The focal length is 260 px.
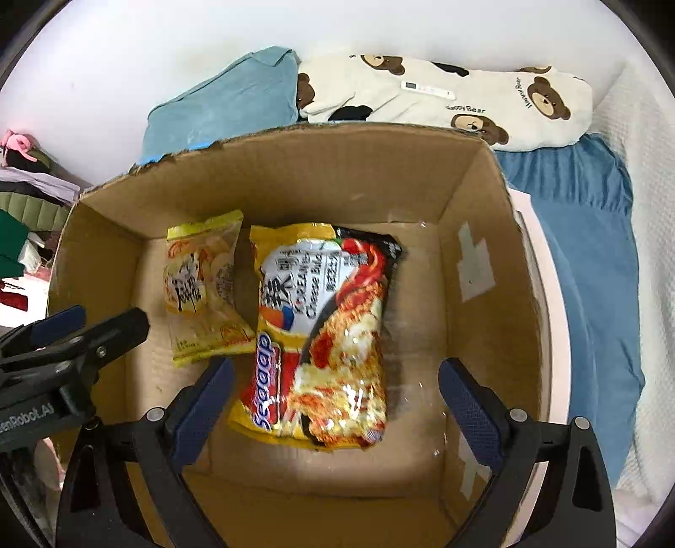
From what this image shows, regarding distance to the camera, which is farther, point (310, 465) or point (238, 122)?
point (238, 122)

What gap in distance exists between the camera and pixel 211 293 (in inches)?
6.78

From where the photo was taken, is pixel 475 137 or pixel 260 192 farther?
pixel 260 192

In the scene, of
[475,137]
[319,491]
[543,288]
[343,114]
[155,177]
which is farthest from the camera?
[343,114]

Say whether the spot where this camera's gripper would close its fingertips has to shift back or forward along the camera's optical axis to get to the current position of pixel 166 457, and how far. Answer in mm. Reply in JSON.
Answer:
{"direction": "back", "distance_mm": 82}

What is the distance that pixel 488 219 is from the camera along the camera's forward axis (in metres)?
0.13

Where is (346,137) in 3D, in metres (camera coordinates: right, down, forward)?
(0.006, -0.082, 0.126)

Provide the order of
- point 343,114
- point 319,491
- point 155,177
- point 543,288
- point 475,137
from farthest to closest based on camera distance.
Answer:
point 343,114 > point 543,288 > point 319,491 > point 155,177 > point 475,137

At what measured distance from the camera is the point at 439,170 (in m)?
0.15

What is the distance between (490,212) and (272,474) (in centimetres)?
25.0

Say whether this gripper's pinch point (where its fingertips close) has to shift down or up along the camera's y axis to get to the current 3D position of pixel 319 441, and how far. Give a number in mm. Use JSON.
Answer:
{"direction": "down", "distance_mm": 68}

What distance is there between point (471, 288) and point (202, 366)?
223 millimetres

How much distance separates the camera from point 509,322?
11.0cm

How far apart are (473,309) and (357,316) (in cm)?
7.6

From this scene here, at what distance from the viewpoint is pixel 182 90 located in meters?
0.68

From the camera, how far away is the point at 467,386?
0.08m

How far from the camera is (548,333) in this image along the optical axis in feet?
0.57

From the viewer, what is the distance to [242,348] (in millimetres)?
178

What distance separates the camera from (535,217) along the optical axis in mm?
220

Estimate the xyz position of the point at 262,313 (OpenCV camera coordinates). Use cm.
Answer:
(-5.0, 1.9, 17.2)

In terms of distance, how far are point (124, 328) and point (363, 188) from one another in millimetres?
167

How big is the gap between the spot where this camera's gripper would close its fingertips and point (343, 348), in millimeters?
31

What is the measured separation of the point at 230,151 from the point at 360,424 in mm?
191

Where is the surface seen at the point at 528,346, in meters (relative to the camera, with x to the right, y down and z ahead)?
(0.089, 0.028, 0.093)

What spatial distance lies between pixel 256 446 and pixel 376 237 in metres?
0.20

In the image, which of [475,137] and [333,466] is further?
[333,466]

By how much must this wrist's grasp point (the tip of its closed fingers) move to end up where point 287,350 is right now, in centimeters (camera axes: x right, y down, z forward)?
(-3.2, 0.5, 3.4)
